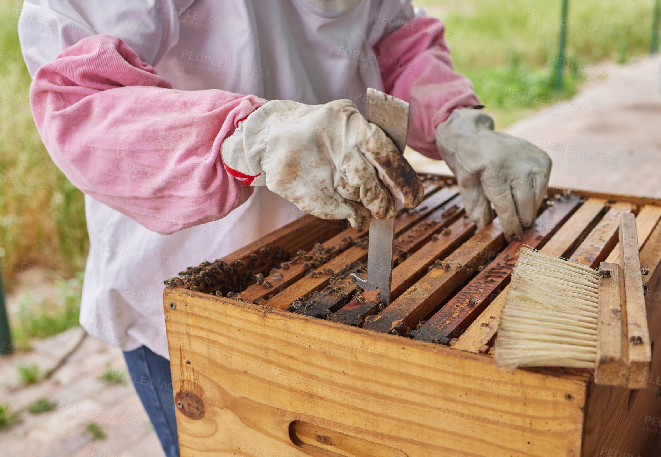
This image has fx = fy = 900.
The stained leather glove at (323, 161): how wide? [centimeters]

12 centimeters

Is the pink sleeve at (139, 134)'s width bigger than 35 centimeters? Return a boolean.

false

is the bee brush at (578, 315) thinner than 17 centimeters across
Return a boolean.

true

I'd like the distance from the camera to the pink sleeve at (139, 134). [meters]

0.98 meters

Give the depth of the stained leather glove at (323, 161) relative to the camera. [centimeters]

92 centimeters

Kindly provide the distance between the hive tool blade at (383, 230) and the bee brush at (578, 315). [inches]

9 inches

